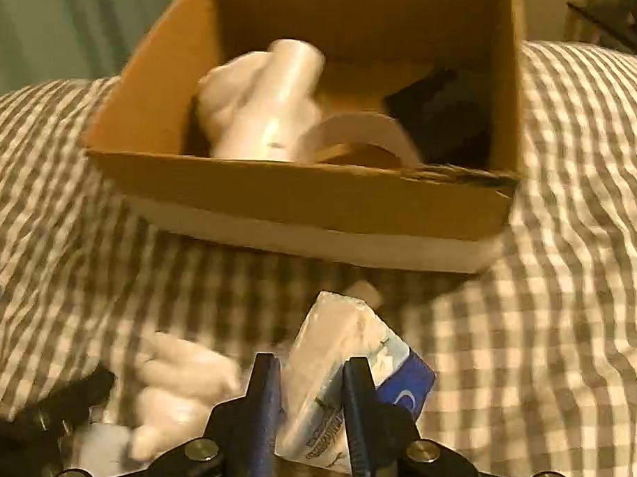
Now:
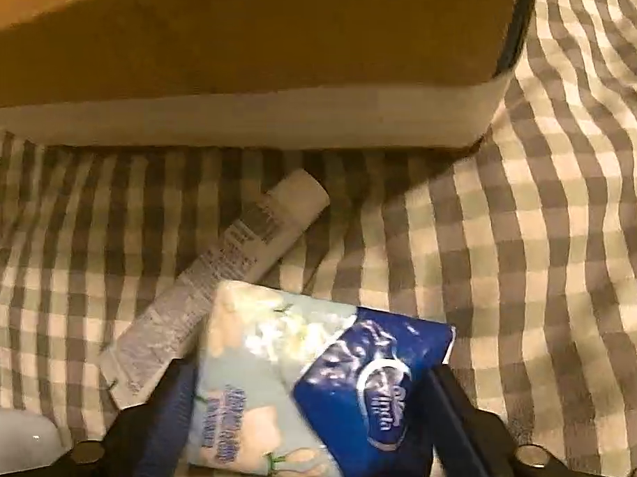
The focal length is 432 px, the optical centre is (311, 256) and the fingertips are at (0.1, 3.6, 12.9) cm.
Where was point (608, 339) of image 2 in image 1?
[557, 392]
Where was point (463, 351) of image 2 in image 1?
[466, 397]
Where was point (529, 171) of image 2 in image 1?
[512, 288]
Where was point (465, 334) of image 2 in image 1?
[467, 386]
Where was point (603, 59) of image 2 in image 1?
[575, 209]
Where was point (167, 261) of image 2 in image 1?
[264, 333]
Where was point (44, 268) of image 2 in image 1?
[159, 326]
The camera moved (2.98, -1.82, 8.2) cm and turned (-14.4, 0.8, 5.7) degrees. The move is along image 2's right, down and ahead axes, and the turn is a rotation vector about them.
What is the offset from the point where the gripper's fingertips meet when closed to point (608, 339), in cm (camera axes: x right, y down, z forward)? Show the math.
Match in image 1: (557, 392)
Lens distortion: too large to triangulate
Depth ~ 11.1 cm
Right of the camera ~ 9.4 cm
Down from the camera ~ 2.6 cm
From the fingertips = (right, down, depth) - fingertips = (9.4, 2.6, 11.1) - (0.1, 3.6, 12.9) = (9.3, -1.0, -1.8) cm
Would closing now pinch that exact spot? no
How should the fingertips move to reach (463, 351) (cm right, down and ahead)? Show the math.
Match in image 1: (466, 397)
Lens distortion: too large to triangulate
Depth ~ 12.2 cm
Right of the camera ~ 4.6 cm
Down from the camera ~ 2.9 cm
From the fingertips = (right, down, depth) - fingertips = (4.6, 2.9, 12.2) - (0.1, 3.6, 12.9) = (4.5, -0.7, -0.7) cm
Would closing now pinch that exact spot? maybe
